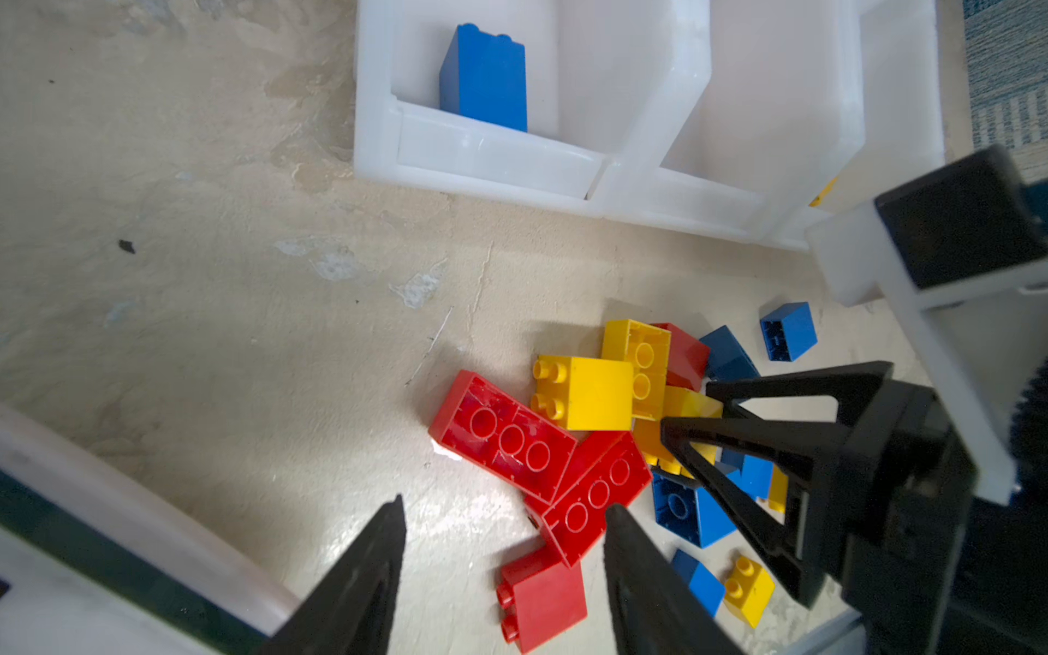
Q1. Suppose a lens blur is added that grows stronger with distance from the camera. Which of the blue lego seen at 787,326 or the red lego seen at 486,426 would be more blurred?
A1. the blue lego

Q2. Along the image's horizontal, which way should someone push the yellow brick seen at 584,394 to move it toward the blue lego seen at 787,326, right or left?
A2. right

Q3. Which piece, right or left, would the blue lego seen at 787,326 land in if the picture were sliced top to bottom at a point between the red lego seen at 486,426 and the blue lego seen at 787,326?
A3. right

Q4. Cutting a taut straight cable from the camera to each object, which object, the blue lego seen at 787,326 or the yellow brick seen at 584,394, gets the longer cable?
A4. the blue lego

